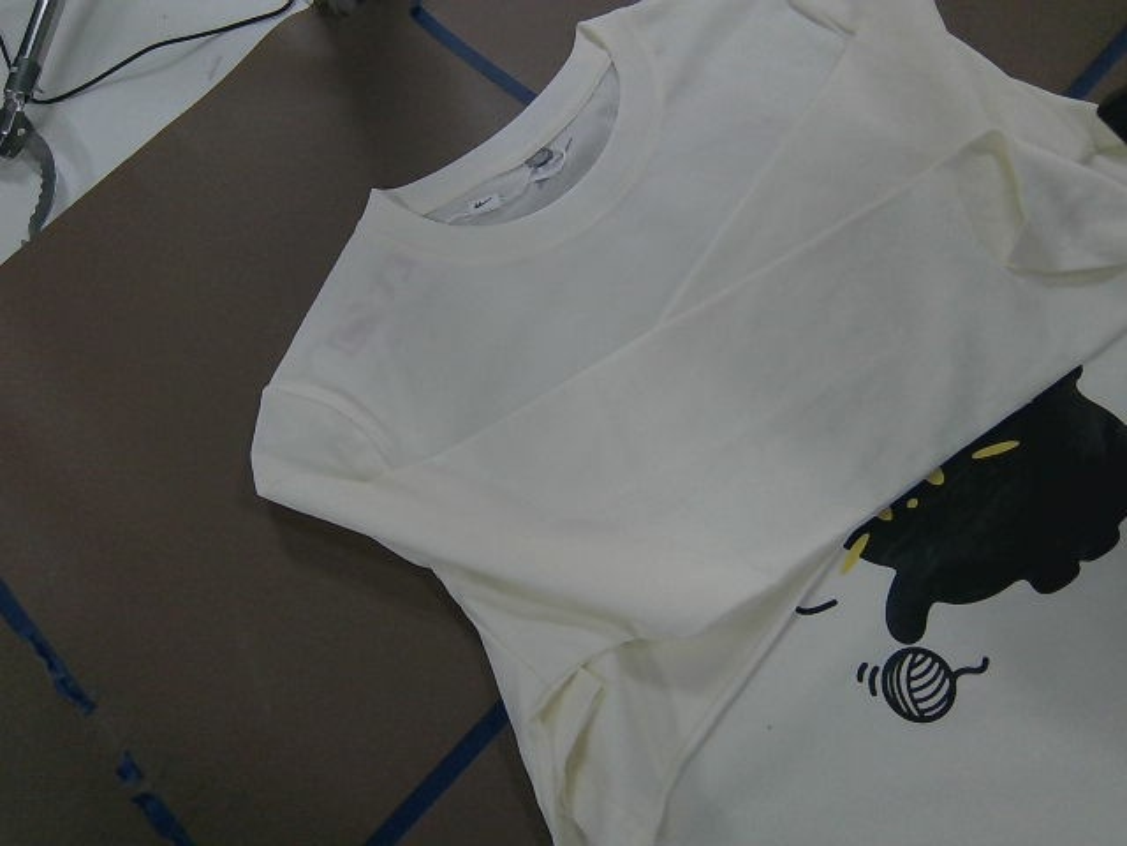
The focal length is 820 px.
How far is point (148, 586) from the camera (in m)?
0.412
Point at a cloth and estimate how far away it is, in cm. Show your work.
Position in the image: (611, 369)
Edges: (473, 152), (869, 517)
Size in pixels = sqrt((869 - 473)**2 + (517 - 152)**2) = 539 px
Actual size ~ 29.8 cm
Depth = focal length * actual size / size in pixels = 820 * 29.8 / 539 = 45.3 cm
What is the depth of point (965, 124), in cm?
44.5
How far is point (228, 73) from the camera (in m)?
0.522
